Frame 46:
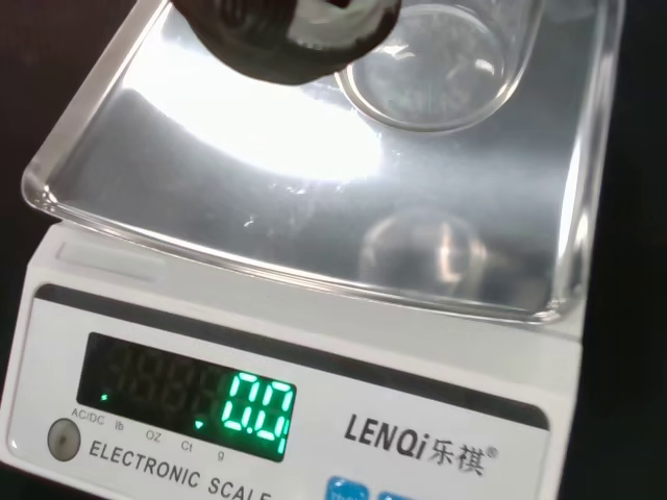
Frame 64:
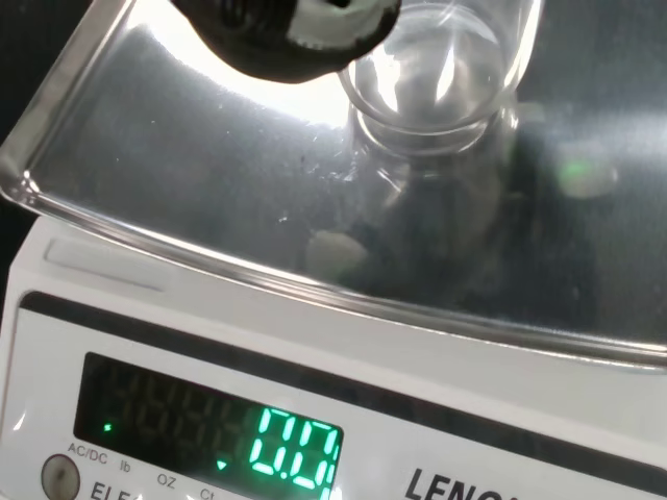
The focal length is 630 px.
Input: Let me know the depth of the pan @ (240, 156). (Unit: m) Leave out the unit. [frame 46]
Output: 0.24
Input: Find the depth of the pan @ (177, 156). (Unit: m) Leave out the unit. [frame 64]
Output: 0.18
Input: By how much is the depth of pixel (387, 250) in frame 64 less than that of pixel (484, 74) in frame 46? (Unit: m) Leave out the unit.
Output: 0.07
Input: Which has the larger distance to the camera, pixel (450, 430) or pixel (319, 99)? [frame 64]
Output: pixel (319, 99)
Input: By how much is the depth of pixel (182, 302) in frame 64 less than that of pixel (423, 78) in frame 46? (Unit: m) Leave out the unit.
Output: 0.07
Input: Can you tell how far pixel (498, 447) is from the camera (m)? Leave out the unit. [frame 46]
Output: 0.19
